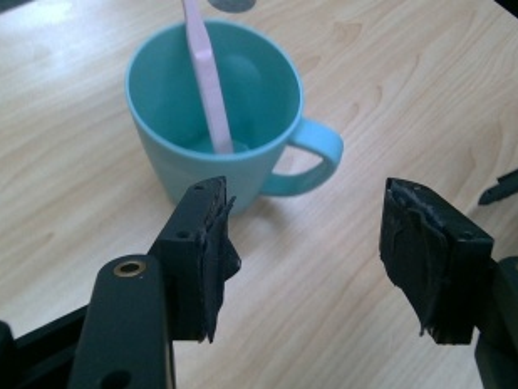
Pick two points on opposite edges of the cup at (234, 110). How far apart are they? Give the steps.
Real size ≈ 9.0 cm
Opposite edges: (148, 154), (299, 78)
Apparent size = √((299 - 148)² + (154 - 78)²) = 169 px
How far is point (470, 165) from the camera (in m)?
0.32
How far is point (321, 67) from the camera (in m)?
0.34
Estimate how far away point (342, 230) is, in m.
0.27
